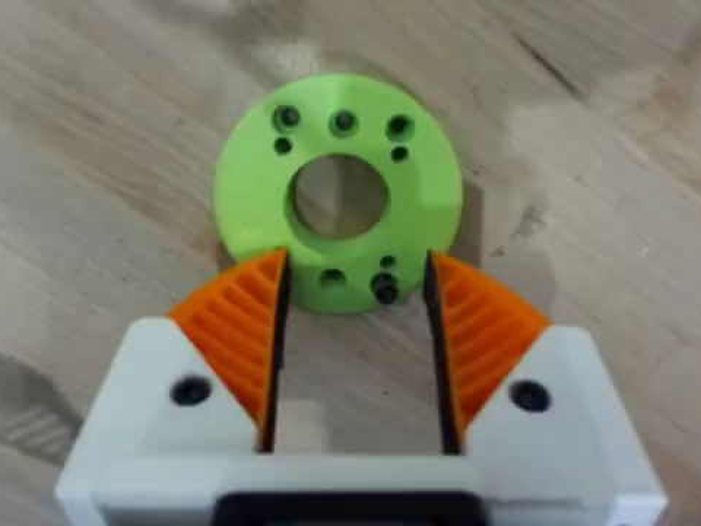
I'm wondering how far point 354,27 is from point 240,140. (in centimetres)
5.8 centimetres
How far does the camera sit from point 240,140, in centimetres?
19.5 centimetres
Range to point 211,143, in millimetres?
203 millimetres
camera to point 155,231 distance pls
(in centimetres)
21.5 centimetres
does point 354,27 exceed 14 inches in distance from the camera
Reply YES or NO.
NO
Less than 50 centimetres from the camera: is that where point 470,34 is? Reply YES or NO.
YES
